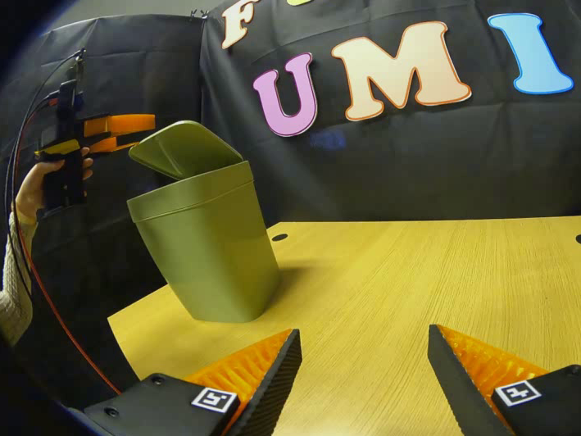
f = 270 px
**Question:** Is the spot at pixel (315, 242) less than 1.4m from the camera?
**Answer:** yes

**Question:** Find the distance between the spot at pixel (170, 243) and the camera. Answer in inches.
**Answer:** 16.0in

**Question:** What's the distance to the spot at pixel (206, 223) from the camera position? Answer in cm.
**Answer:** 37.8cm

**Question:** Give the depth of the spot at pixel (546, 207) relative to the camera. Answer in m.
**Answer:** 0.398m

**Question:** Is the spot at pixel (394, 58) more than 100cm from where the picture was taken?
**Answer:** no

